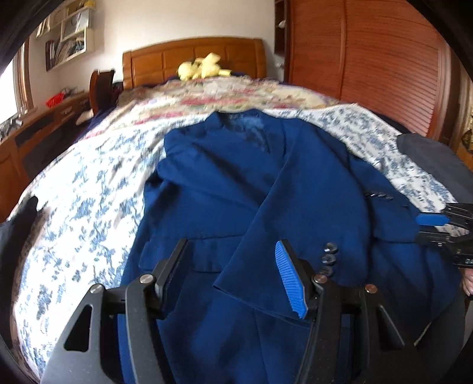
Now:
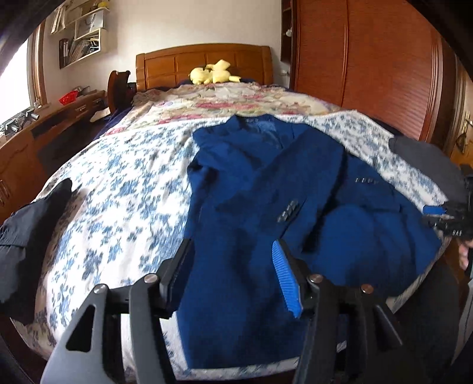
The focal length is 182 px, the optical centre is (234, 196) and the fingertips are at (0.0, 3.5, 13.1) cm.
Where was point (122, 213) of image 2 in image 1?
[74, 241]
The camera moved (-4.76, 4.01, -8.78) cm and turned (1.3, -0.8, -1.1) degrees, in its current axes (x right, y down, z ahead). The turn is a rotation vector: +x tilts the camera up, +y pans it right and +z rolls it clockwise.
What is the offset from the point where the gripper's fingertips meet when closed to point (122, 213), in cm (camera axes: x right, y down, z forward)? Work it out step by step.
Same point in image 1: (74, 241)
Lens distortion: too large to triangulate
Depth: about 28.3 cm
Right of the camera: about -20.3 cm
Down from the camera: about 3.0 cm
From the fingertips = (right, down, depth) - fingertips = (-20.3, 3.0, 28.3) - (0.0, 3.5, 13.1) = (-20.3, -0.5, 15.2) cm
If I closed now, would that point be between the fingertips? no
